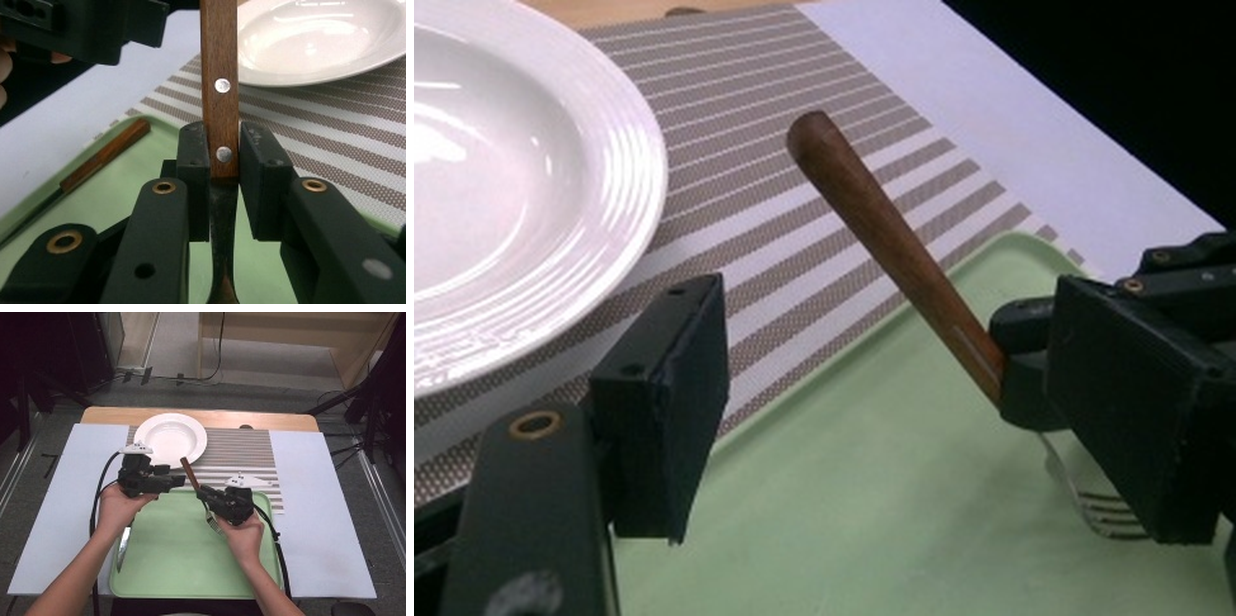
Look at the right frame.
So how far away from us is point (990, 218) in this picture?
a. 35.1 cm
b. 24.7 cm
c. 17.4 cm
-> a
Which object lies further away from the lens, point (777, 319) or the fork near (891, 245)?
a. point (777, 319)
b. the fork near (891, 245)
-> a
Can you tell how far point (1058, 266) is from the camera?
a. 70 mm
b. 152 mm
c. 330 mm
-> c
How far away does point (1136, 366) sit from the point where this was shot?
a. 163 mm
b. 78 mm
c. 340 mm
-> b
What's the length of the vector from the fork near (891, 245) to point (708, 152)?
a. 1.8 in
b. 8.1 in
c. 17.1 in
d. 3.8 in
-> b
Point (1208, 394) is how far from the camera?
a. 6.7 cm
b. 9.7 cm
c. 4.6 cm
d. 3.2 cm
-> a
